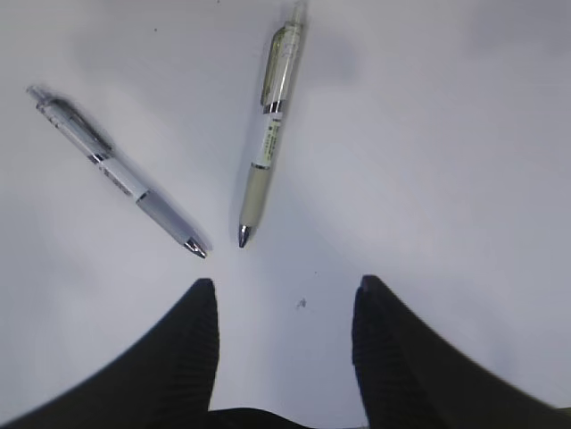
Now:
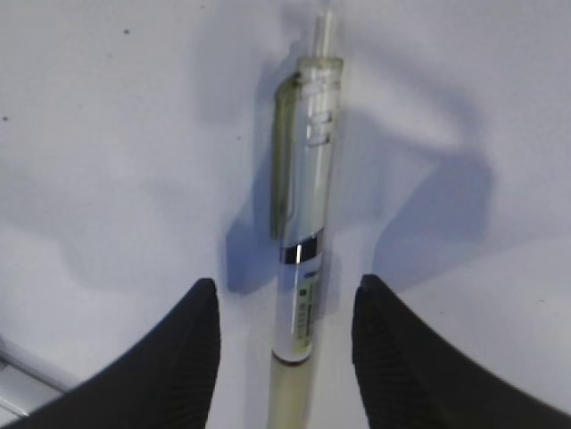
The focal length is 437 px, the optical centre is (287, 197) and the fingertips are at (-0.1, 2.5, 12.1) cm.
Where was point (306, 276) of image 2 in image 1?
[273, 120]
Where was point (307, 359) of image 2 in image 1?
[268, 167]
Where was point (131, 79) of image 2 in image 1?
out of view
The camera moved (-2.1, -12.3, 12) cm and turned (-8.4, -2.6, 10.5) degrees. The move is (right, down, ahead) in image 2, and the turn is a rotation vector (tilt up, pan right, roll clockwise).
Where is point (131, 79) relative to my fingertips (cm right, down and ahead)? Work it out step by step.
In image 1: out of view, so can't triangulate
Depth by eye ~ 11.0 cm
Right of the camera = (x - centre x) * depth / focal length = (131 - 287) * 11.0 / 437 = -3.9 cm
Down from the camera = (y - centre y) * depth / focal length = (79 - 197) * 11.0 / 437 = -3.0 cm
From the fingertips = (right, down, depth) - fingertips = (-3.9, -3.0, 11.0) - (-0.1, 2.5, 12.1) = (-3.8, -5.5, -1.1) cm
Would the fingertips close on that exact spot? no
